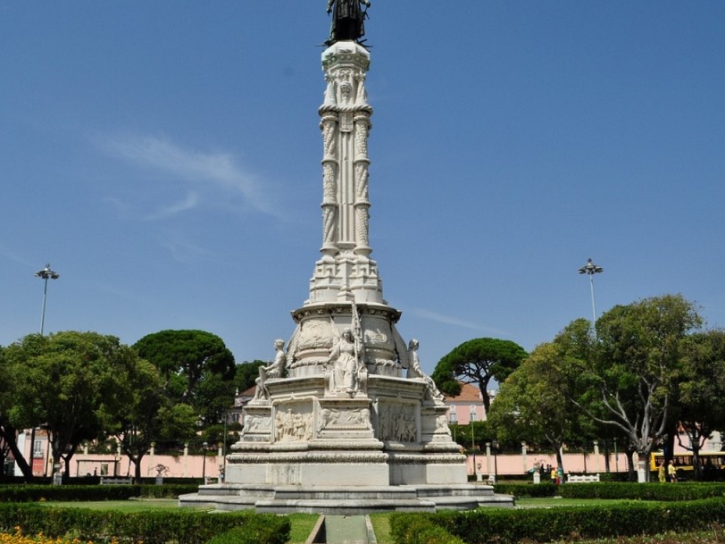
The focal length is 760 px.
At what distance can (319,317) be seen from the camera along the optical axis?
92.5 ft

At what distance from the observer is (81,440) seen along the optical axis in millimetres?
56425

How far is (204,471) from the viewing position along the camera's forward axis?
2331 inches

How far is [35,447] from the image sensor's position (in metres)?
78.8

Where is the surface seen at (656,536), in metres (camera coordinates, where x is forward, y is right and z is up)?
(16.68, 6.33, -5.68)

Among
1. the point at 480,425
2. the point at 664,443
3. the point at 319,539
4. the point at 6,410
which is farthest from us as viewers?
the point at 480,425

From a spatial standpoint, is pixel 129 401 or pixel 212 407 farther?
pixel 212 407

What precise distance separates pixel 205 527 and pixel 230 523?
644mm

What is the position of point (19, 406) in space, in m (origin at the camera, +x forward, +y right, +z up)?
(43.00, -19.42, -7.62)

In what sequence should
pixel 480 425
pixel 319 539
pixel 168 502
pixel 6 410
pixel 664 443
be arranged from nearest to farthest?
pixel 319 539 < pixel 168 502 < pixel 6 410 < pixel 664 443 < pixel 480 425

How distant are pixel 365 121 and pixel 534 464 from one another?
43702 mm

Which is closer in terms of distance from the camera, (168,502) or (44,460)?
(168,502)

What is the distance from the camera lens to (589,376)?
46.2m

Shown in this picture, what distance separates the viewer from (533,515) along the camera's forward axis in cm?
1701

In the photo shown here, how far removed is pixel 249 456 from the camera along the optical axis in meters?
26.2

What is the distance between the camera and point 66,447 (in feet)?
157

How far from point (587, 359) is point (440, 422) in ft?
72.4

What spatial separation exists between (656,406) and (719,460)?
73.8 ft

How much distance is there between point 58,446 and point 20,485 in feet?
39.6

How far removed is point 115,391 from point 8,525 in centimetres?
2755

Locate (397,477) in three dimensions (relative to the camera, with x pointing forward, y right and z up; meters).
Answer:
(24.85, 1.14, -6.64)

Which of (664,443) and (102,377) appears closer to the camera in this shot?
(102,377)

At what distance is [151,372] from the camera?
53.1 metres
